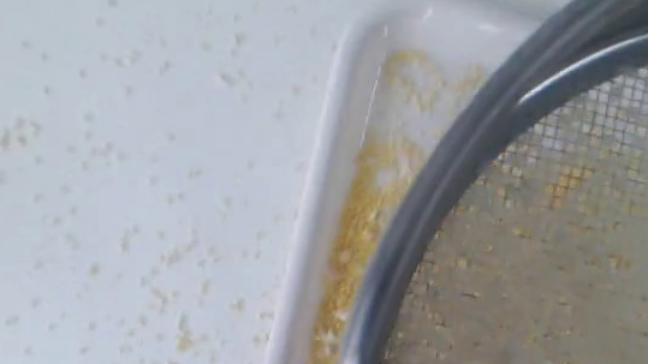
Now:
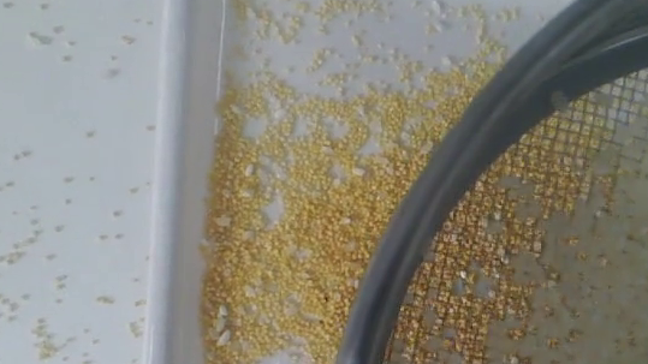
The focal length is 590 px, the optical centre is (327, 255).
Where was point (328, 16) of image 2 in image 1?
[460, 91]
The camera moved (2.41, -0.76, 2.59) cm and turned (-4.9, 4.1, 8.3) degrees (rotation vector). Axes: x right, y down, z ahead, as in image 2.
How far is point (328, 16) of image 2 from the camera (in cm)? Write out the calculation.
In image 1: (460, 91)
Lens distortion: small
Without the rotation = (460, 91) rotated by (4.9, -4.1, -8.3) degrees = (391, 23)
Disparity in x = 391 - 328 = 63 px
Pixels from centre = 391 - 327 = 64 px
Depth = (focal length · move right - pixels from centre · move ahead) / disparity = (590 · 2.41 - 64 · 2.59) / 63 = (1421.9 - 165.76) / 63 = 1256.14 / 63 = 19.9 cm
